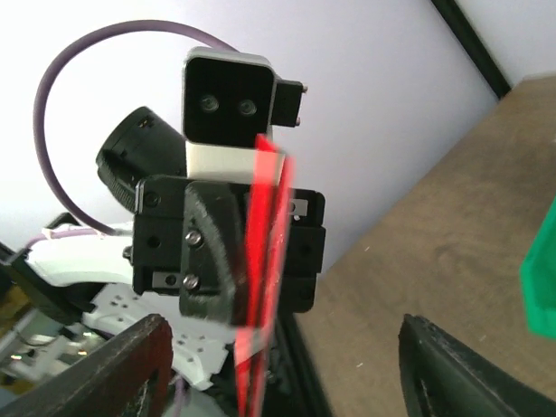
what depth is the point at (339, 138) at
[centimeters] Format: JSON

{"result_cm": 79.0}

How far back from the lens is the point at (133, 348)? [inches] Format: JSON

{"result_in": 2.9}

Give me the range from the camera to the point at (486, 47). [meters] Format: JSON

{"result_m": 0.763}

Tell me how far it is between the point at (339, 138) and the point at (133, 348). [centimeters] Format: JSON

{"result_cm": 75.9}

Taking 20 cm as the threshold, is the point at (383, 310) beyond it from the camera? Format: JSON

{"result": true}

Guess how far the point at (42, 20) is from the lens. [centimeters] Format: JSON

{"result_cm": 65.1}

